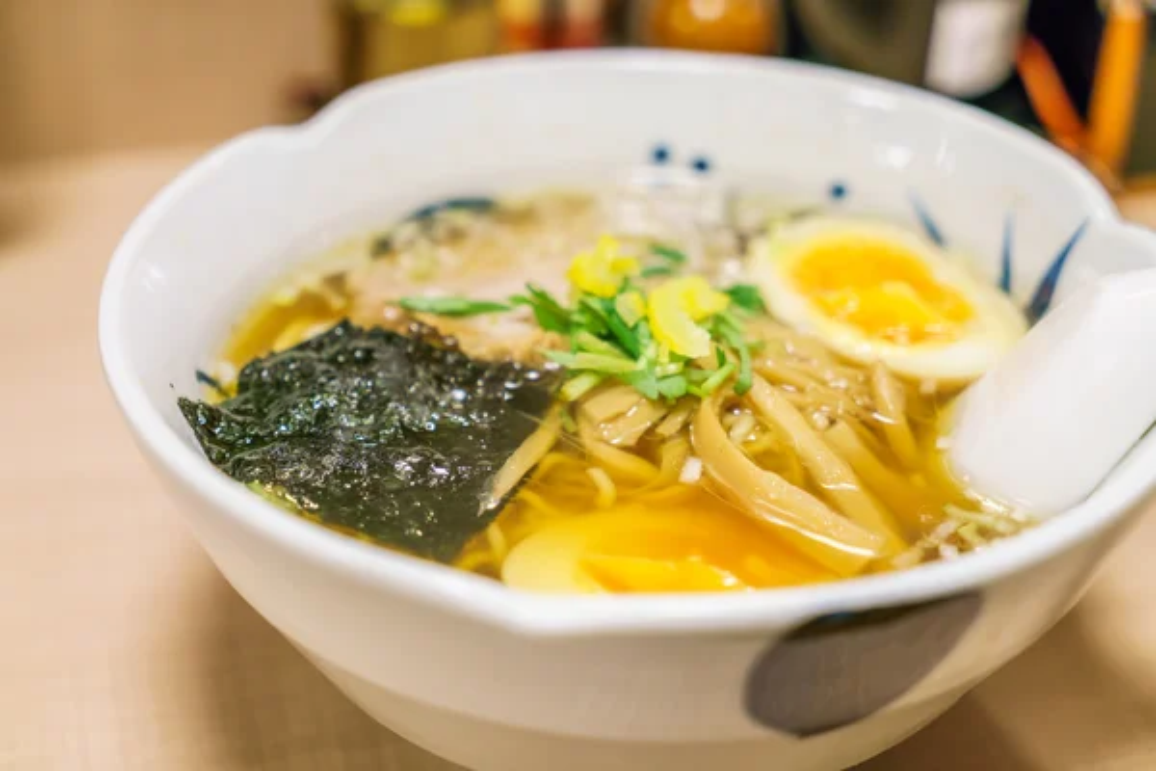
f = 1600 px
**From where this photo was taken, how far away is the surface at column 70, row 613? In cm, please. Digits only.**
27.4

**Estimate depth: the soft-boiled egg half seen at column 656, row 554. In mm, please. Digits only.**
255

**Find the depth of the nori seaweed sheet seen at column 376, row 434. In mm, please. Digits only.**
274

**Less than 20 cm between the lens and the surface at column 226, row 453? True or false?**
false

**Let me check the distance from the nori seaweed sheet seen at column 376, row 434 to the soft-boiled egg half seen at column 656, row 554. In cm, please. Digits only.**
5.4

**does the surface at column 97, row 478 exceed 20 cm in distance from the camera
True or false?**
true

